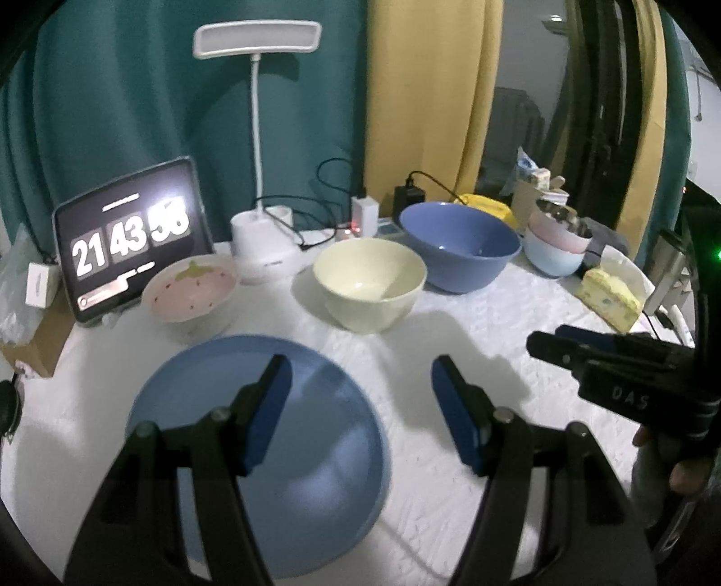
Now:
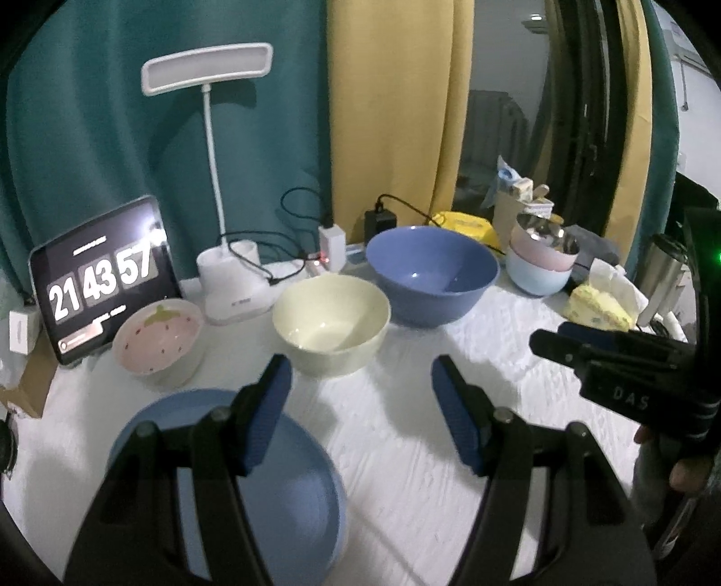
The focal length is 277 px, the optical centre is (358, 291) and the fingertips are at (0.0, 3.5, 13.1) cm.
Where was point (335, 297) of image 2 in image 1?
[370, 259]
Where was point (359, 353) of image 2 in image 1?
[396, 309]
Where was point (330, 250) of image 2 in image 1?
[363, 219]
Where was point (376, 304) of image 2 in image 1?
[411, 266]
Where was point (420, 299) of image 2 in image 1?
[452, 261]
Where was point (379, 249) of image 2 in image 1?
[412, 217]
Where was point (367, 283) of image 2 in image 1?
[402, 247]
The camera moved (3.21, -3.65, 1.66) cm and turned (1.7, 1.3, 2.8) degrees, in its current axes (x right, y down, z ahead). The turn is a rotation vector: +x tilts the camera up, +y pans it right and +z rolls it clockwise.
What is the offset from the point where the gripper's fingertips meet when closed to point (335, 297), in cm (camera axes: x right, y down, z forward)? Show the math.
Match in image 1: (370, 259)
Lens distortion: small
With the camera's turn undone = (370, 259) rotated by (-1.7, -1.3, -2.8) degrees = (362, 267)
Parallax in y = 267 − 297 = -30 px
Pixels from centre = 267 − 291 = -24 px
Depth = (focal length × move down − pixels from centre × move ahead) / parallax = (277 × (-3.65) − (-24) × 1.66) / (-30) = (-1011.05 − (-39.84)) / (-30) = -971.21 / (-30) = 32.4 cm
Right of the camera = (x − centre x) × depth / focal length = (335 − 358) × 32.4 / 277 = -2.7 cm
Down from the camera = (y − centre y) × depth / focal length = (297 − 291) × 32.4 / 277 = 0.7 cm
From the fingertips = (right, down, depth) − fingertips = (-2.7, 0.7, 32.4) − (0.0, 3.5, 13.1) = (-2.7, -2.8, 19.3) cm
If I closed now, would that point be between the fingertips? no
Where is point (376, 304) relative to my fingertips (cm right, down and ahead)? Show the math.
Match in image 1: (411, 266)
Lens distortion: small
With the camera's turn undone = (411, 266) rotated by (-1.7, -1.3, -2.8) degrees = (403, 272)
Parallax in y = 272 − 304 = -32 px
Pixels from centre = 272 − 291 = -19 px
Depth = (focal length × move down − pixels from centre × move ahead) / parallax = (277 × (-3.65) − (-19) × 1.66) / (-32) = (-1011.05 − (-31.54)) / (-32) = -979.51 / (-32) = 30.6 cm
Right of the camera = (x − centre x) × depth / focal length = (376 − 358) × 30.6 / 277 = 2.0 cm
Down from the camera = (y − centre y) × depth / focal length = (304 − 291) × 30.6 / 277 = 1.4 cm
From the fingertips = (right, down, depth) − fingertips = (2.0, 1.4, 30.6) − (0.0, 3.5, 13.1) = (2.0, -2.1, 17.5) cm
If I closed now, would that point be between the fingertips? no
